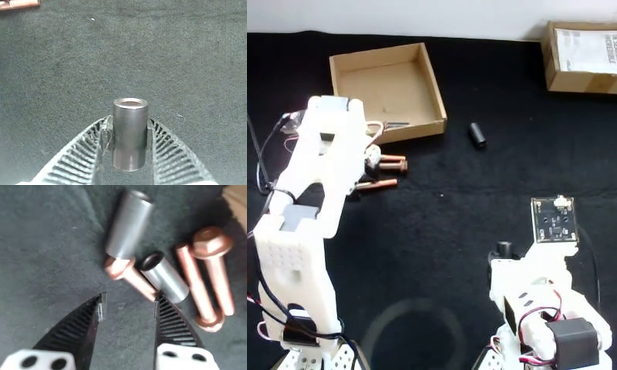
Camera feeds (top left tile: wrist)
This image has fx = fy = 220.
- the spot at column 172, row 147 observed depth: 10.2 centimeters.
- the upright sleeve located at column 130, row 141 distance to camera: 11.6 centimeters.
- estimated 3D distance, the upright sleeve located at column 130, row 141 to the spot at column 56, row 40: 18.3 centimeters.
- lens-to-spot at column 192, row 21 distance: 23.4 centimeters.
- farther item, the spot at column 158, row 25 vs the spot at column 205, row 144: The spot at column 158, row 25.
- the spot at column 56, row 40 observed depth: 25.7 centimeters.
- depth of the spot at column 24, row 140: 23.5 centimeters.
